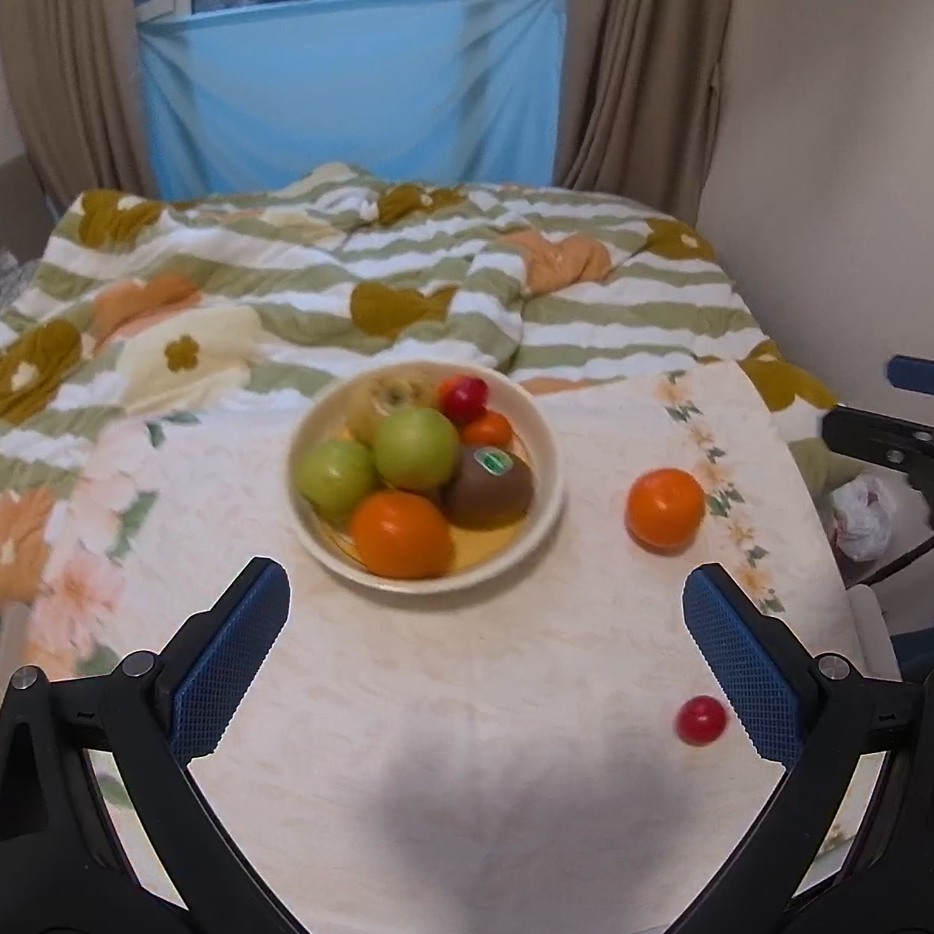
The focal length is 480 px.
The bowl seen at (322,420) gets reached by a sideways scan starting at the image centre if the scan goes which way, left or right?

Left.

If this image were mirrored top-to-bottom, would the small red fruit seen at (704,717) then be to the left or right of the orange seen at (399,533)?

Right.

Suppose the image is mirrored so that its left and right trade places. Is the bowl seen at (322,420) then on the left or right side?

Right.

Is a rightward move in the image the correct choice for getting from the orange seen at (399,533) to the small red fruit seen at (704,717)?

Yes.

